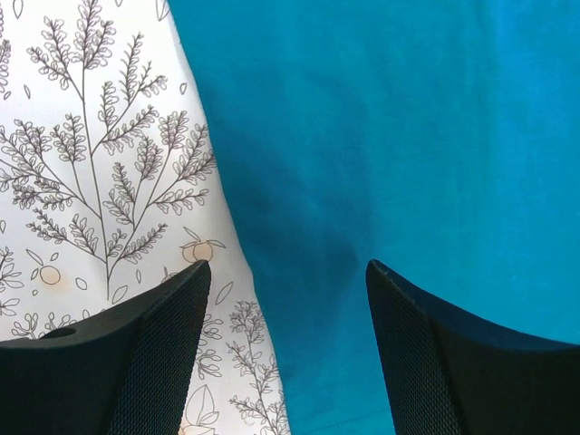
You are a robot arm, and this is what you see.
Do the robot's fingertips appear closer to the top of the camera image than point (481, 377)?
Yes
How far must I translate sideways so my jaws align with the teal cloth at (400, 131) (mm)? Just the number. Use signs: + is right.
46
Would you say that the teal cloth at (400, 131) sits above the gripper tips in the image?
Yes
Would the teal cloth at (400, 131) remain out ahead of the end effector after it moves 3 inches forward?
No
